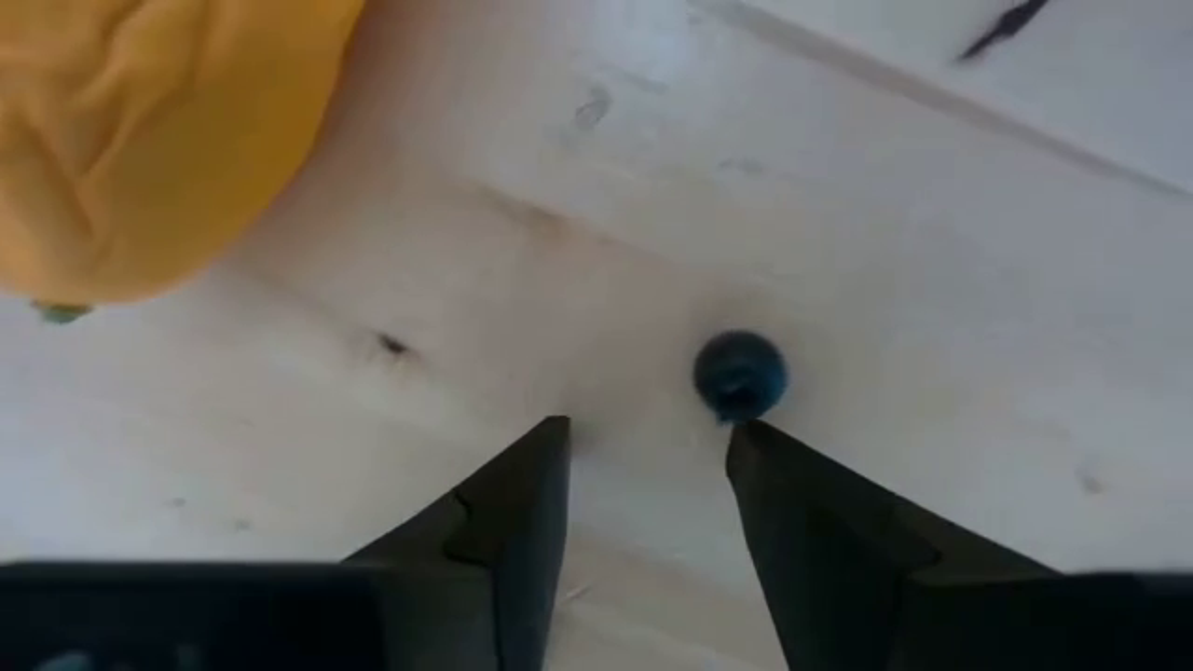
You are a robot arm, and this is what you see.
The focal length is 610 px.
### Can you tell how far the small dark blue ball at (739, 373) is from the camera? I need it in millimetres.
Around 99 millimetres.

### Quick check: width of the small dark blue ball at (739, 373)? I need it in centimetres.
Around 1.5 centimetres.

